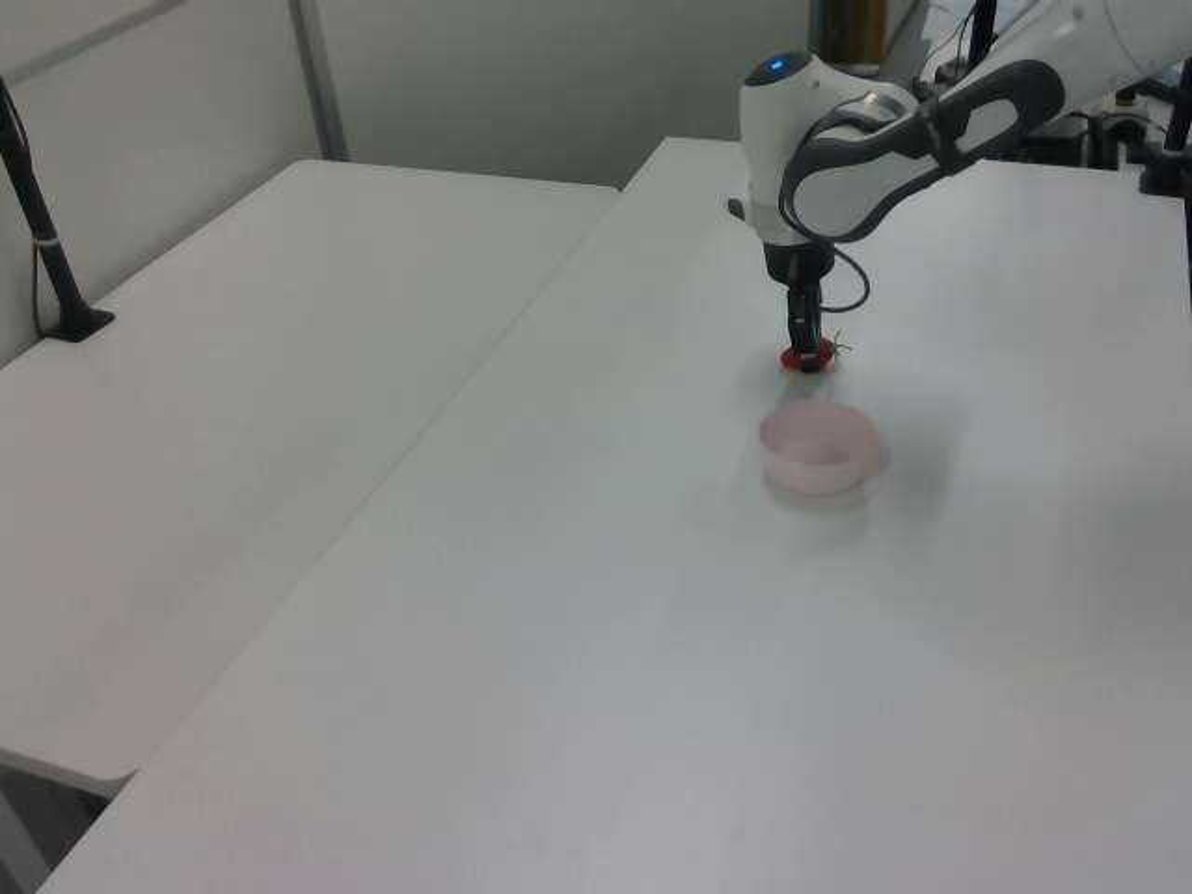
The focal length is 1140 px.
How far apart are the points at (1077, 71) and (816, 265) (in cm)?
35.2
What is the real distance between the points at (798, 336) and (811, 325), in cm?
2.4
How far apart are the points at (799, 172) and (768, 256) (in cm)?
19.6
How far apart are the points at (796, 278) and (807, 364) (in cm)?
11.7
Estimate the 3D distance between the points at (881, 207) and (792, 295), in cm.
22.3
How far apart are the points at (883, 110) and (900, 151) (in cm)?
9.7
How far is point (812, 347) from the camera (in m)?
1.247
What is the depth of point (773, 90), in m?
1.077
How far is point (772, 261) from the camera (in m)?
1.218
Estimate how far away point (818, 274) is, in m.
1.214
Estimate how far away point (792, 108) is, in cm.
108.5
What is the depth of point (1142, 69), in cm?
90.2
